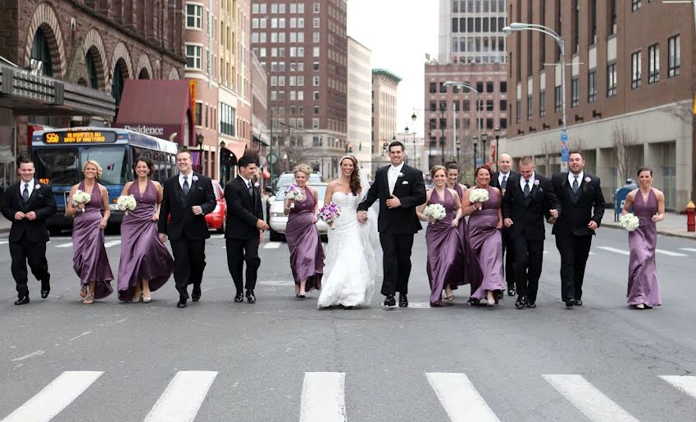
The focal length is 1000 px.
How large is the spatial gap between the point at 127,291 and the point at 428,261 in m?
4.10

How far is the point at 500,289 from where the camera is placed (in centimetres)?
1302

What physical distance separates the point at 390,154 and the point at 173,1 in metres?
61.7

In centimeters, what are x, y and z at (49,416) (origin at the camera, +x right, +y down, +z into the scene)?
(-207, 143, 690)

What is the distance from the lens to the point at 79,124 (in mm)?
51135

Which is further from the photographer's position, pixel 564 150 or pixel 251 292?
pixel 564 150

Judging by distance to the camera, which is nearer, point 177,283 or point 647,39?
point 177,283

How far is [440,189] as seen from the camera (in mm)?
13426

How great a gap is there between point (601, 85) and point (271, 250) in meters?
38.9

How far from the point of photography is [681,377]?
335 inches

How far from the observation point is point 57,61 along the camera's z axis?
1775 inches

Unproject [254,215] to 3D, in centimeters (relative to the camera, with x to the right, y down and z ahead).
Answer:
(-129, 6, 1375)

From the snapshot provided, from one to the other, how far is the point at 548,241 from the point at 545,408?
22103 mm

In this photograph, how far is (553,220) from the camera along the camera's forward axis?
13.2 metres

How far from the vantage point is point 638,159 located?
173 ft

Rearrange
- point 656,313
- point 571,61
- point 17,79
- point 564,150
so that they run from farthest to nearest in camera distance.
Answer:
point 571,61, point 564,150, point 17,79, point 656,313

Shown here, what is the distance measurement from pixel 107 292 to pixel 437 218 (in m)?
4.66

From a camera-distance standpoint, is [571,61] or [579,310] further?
[571,61]

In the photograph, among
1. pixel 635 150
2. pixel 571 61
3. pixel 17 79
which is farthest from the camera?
pixel 571 61

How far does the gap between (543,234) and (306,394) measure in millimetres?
6296

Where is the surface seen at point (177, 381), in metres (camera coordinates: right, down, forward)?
(-1.39, 1.39, 8.12)

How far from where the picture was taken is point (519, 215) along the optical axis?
43.3 ft

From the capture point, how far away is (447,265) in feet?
43.2
